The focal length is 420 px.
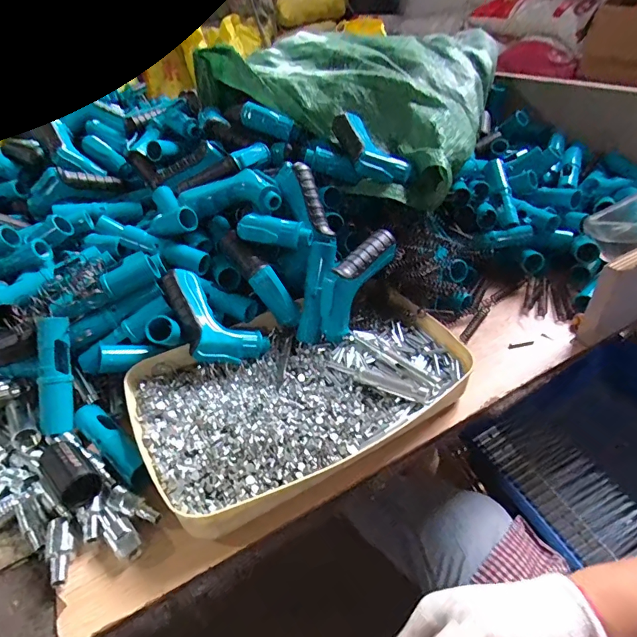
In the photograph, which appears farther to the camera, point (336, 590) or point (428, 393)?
point (336, 590)

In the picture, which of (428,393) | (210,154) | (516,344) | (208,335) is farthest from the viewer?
(210,154)

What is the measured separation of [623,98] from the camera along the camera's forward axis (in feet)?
2.32

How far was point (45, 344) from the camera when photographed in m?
0.43

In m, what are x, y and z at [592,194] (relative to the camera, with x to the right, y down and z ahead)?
(0.414, -0.188, 0.632)

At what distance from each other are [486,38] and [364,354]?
0.75 meters

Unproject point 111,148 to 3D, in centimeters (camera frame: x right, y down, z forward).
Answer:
(-33.1, -27.2, 66.7)

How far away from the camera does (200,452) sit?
0.37 metres

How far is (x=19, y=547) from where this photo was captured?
363 millimetres

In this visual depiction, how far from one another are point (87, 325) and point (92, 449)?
0.13 meters

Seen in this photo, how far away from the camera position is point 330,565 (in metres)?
0.68

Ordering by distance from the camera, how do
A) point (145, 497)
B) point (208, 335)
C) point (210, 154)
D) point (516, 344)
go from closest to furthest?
point (145, 497)
point (208, 335)
point (516, 344)
point (210, 154)

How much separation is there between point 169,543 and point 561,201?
2.232ft

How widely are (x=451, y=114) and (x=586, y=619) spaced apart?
0.57 meters

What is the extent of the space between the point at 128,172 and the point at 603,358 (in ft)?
2.74

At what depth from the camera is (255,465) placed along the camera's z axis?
1.165 feet

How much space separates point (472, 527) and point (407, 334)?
24.1 centimetres

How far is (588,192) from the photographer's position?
632 millimetres

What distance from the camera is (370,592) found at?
64.4 cm

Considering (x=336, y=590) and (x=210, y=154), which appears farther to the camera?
(x=336, y=590)

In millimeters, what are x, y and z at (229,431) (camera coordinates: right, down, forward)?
(-82, 104, 383)

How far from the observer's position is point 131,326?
1.542 ft

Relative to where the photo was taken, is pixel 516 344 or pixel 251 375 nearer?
pixel 251 375
